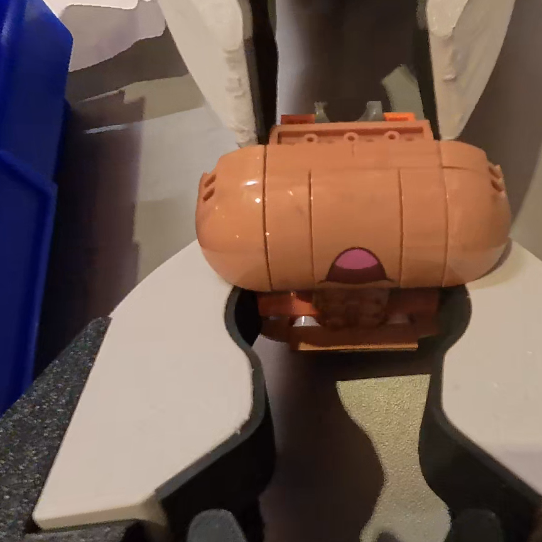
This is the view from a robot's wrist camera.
Along the viewing direction, how far away is the surface at 1,31?
Approx. 16.4 cm.
Need to know if the surface at 103,98 is further from the camera than the surface at 435,139.
Yes.
Give me the depth of the surface at 113,244.
Approx. 19.1 cm.
Tell me the distance between the camera and the surface at 325,362.
Approx. 15.3 cm.
What's the distance from my viewpoint to the surface at 238,401?
Approx. 7.8 cm.
Can you tell if the surface at 470,149 is more than 5 cm away from the camera?
Yes.
